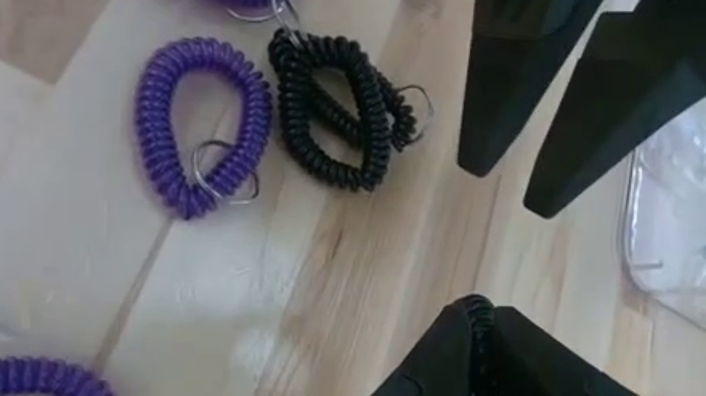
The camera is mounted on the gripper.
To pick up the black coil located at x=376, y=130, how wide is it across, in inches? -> 1.7in
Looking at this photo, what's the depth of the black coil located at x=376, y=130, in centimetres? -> 19.2cm
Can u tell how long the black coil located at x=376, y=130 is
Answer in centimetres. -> 6.1cm
